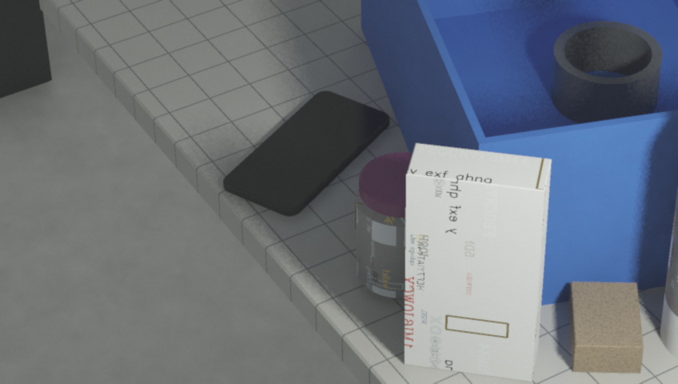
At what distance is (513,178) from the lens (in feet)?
4.479

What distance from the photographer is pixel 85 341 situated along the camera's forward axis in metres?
2.527

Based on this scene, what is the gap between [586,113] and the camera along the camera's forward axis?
1.698 m

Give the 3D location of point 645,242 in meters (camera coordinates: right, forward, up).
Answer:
(0.236, 1.518, -0.038)

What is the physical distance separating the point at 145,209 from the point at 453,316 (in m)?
1.329

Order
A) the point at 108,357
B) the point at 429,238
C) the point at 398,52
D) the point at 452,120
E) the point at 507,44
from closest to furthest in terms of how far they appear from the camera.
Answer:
the point at 429,238, the point at 452,120, the point at 398,52, the point at 507,44, the point at 108,357

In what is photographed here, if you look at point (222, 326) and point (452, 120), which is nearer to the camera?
point (452, 120)

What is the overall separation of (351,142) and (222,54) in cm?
18.3

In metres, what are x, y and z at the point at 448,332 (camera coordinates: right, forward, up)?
(0.081, 1.458, -0.104)

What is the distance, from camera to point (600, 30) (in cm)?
174.0

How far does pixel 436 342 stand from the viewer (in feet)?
4.816

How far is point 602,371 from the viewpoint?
1.479 metres

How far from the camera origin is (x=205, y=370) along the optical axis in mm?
2484

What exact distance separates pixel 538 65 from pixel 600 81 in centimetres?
11.1

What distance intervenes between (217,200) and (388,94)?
0.193 metres

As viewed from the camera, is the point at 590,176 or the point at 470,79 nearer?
the point at 590,176

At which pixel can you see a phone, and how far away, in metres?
(306, 153), 1.675 metres

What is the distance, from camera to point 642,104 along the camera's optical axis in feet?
5.570
